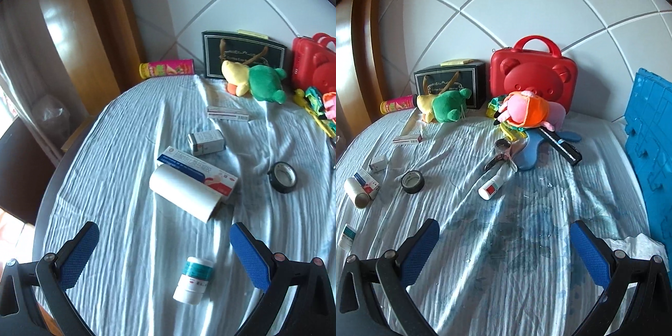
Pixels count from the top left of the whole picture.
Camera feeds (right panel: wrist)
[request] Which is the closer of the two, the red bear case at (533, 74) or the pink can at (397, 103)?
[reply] the red bear case
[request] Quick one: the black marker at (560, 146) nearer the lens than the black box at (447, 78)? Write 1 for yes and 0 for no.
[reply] 1
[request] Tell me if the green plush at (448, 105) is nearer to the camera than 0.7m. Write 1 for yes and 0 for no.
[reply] 1
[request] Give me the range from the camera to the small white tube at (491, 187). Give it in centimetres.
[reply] 29.1cm
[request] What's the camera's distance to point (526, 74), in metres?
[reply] 0.418m
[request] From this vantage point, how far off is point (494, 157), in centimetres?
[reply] 35.7cm
